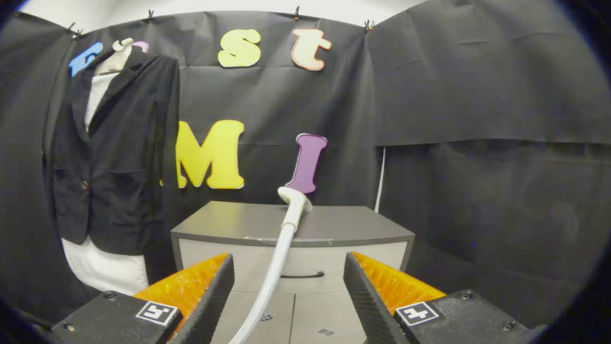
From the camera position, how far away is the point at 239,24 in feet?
2.766

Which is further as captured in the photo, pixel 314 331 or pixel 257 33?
pixel 257 33

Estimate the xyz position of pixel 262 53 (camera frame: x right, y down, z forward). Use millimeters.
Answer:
(-197, -639, 910)

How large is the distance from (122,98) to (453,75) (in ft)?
3.248

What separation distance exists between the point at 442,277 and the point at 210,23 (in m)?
1.590

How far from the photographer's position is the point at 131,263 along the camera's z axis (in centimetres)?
37.3

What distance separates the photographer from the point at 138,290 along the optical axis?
0.365 meters

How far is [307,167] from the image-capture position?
3.359 ft

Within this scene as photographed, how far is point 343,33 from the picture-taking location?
985mm

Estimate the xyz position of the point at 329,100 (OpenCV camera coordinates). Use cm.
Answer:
(11.4, -38.2, 100.4)

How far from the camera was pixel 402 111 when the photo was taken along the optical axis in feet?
2.702

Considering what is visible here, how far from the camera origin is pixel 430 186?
2.345 feet

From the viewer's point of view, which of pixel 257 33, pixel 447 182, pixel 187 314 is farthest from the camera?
pixel 257 33

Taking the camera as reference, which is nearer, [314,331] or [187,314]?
[187,314]

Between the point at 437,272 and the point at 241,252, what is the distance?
676 mm

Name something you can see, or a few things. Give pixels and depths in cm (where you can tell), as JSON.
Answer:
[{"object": "cabinet", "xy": [343, 242], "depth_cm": 42.7}, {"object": "white shirt", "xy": [105, 267]}, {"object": "dark jacket", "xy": [109, 172], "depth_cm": 38.3}]

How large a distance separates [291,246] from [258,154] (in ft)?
2.033

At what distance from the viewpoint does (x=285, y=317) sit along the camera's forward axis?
418 mm
